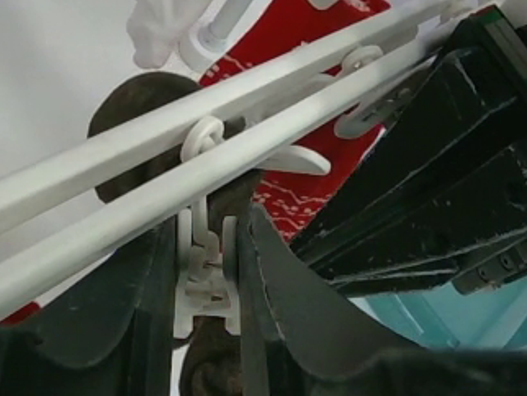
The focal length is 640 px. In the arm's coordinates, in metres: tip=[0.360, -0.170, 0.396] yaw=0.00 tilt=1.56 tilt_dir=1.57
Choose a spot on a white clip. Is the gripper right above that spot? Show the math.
White clip: pixel (208, 303)
Where the gripper would land: (205, 220)
Error right in the picture ≈ 0.006 m
Error up in the picture ≈ -0.015 m
Picture right, in the arm's axes = (cos(yaw), sin(yaw)) = (cos(0.00), sin(0.00)) = (1.000, 0.000)
Picture up, in the arm's axes = (-sin(yaw), cos(yaw)) = (0.000, 1.000)
Move = error right · picture right + error up · picture up = 0.006 · (1.000, 0.000) + (-0.015) · (0.000, 1.000) = (0.006, -0.015) m
New position = tip + move = (0.360, -0.170) + (0.006, -0.015) = (0.366, -0.185) m
Length of the move = √(0.006² + (-0.015)²) = 0.016 m
Lined up (within 0.02 m)? 0.016 < 0.02, so yes
